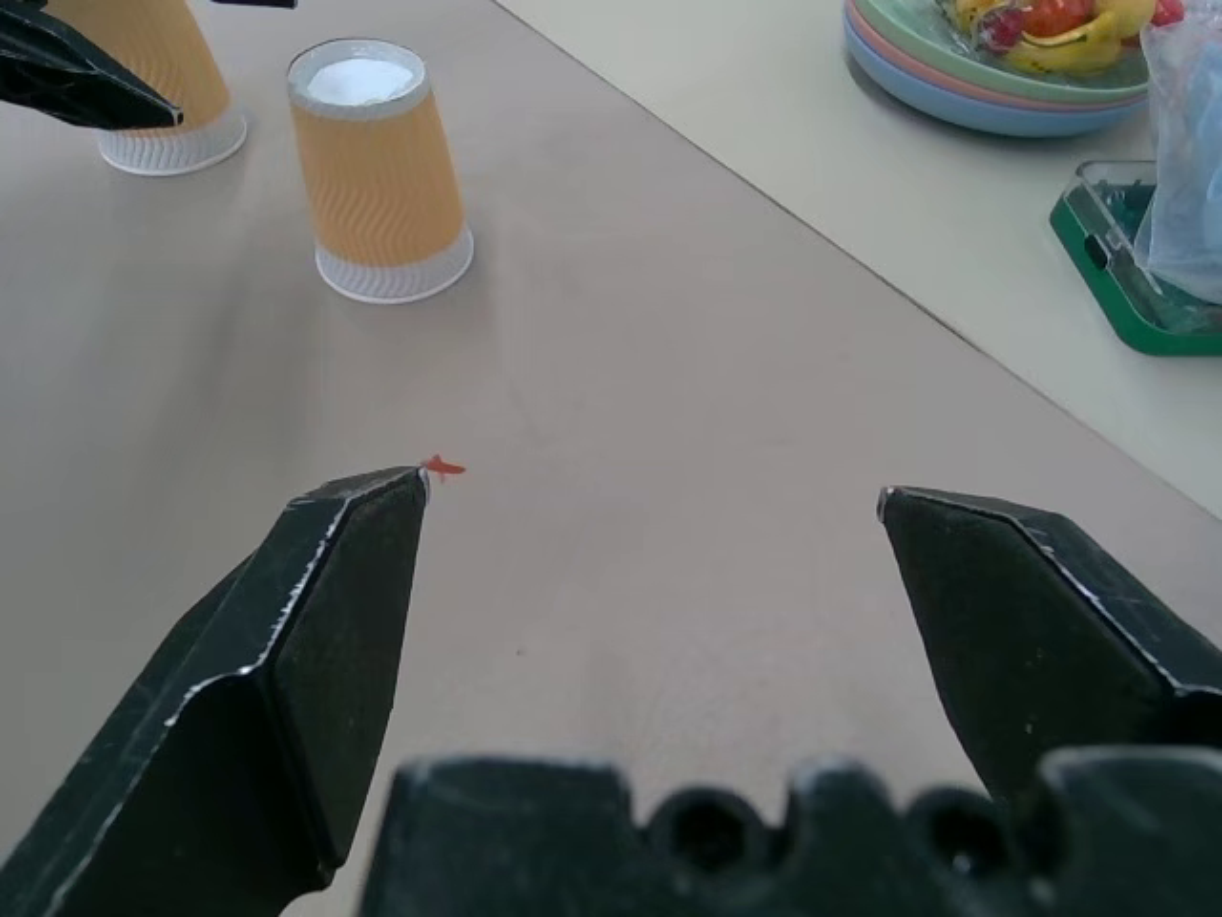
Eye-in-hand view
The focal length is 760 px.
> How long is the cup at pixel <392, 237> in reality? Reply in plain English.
It comes to about 10.5 cm.
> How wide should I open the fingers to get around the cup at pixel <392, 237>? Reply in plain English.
5.7 cm
